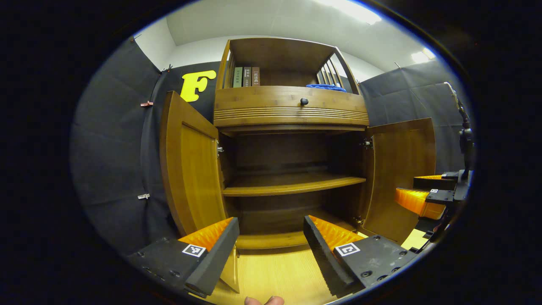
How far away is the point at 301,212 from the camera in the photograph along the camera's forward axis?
0.741m

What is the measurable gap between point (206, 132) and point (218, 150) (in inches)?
4.70

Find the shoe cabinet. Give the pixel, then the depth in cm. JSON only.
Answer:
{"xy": [290, 110], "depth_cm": 39.3}

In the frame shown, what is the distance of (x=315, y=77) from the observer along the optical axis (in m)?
0.808

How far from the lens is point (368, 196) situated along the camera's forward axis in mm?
394

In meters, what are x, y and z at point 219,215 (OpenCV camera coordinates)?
(-0.133, 0.179, 0.303)

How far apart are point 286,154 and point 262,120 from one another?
40.8 centimetres

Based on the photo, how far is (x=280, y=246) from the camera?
0.425 meters

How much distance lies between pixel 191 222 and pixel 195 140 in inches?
5.95

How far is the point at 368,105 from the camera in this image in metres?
1.053

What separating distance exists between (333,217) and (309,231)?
64.4 centimetres

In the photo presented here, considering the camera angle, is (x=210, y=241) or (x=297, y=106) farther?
(x=297, y=106)

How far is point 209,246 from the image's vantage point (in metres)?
0.077

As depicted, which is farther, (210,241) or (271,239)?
(271,239)

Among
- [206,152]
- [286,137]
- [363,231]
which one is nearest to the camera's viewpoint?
[206,152]

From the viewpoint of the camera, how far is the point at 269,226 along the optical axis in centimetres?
59.8

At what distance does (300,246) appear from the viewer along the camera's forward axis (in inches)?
18.19

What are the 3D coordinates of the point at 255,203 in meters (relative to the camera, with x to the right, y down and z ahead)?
(-0.086, 0.322, 0.749)
